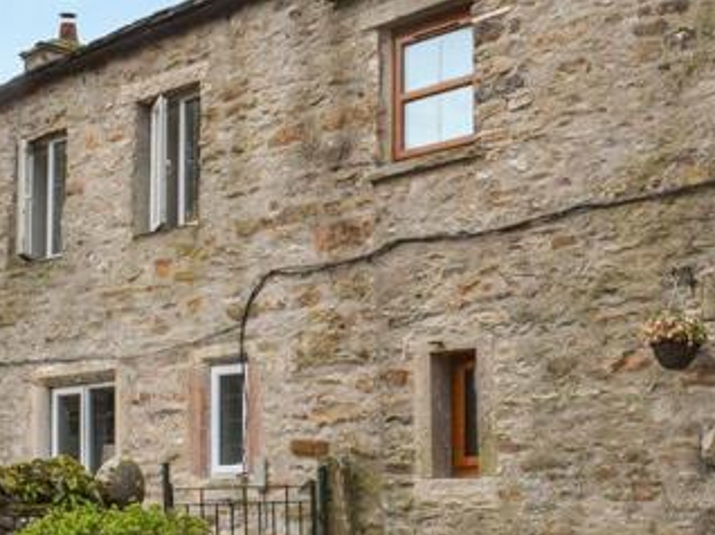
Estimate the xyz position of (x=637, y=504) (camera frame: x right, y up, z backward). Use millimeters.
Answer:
(1701, -1441, -9041)

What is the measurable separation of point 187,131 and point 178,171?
370mm

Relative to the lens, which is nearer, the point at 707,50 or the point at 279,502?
the point at 707,50

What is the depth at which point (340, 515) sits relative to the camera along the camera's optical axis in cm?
1097

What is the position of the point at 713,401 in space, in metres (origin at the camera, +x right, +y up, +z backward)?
(2.09, -0.78, -8.70)

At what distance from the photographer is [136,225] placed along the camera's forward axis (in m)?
13.5

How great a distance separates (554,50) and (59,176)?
6.51 m

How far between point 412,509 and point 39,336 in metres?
5.40

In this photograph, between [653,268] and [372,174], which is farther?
[372,174]

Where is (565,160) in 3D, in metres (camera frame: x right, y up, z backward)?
(1.36, 0.70, -9.71)

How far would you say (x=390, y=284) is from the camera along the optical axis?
10.8 meters

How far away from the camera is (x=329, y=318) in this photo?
1139 cm

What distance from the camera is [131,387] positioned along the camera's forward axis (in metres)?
13.2

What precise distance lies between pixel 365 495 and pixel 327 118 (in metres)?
2.94

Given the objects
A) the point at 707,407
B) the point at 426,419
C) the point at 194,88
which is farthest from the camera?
the point at 194,88

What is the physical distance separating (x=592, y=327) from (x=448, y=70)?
248 centimetres

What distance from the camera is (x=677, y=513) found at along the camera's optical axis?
8.81 metres

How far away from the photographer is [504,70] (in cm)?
1020

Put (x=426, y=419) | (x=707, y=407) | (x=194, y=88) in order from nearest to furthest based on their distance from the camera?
(x=707, y=407) < (x=426, y=419) < (x=194, y=88)

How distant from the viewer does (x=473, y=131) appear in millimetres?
10510

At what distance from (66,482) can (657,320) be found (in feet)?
13.0

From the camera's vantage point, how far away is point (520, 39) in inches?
399

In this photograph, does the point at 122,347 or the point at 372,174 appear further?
the point at 122,347
